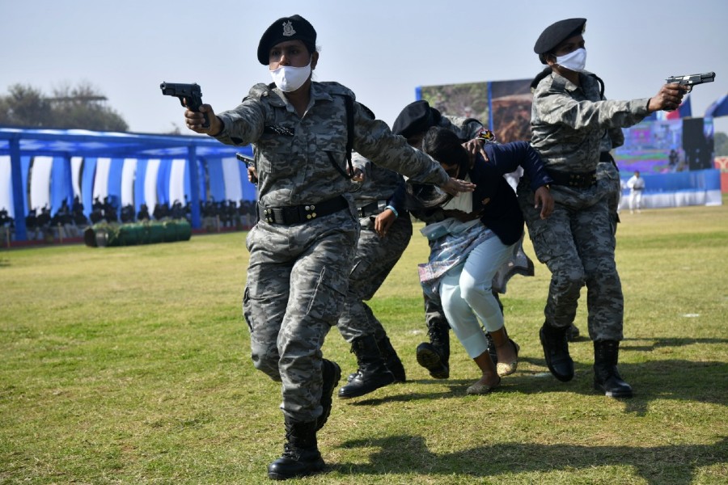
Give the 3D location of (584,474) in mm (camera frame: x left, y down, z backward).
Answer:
(-977, 1027, -3908)

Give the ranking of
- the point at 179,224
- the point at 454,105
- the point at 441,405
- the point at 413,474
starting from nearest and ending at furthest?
the point at 413,474 < the point at 441,405 < the point at 179,224 < the point at 454,105

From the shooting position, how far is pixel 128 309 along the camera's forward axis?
38.0 ft

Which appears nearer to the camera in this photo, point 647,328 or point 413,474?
point 413,474

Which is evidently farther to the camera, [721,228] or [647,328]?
[721,228]

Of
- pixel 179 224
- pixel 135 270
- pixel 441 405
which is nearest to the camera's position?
pixel 441 405

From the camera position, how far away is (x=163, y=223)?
3084cm

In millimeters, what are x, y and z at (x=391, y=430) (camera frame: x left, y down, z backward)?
(-156, 1052, -4930)

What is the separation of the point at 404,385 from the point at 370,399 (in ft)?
1.37

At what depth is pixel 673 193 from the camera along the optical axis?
147 ft

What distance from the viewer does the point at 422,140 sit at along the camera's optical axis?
6148mm

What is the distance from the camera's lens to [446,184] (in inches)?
199

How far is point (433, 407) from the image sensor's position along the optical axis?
5.41 metres

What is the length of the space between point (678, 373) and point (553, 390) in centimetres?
96

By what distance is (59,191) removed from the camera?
3769 cm

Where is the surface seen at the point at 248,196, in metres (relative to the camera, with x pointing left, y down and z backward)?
(5.87, -2.33, -44.88)

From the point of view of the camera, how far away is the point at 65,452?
4.72 metres

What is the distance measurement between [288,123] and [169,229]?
27.1 metres

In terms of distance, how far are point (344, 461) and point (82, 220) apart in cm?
3539

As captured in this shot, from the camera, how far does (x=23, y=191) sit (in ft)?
110

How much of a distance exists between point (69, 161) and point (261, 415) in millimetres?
34311

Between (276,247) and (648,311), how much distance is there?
5.68 m

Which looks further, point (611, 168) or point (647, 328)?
point (647, 328)
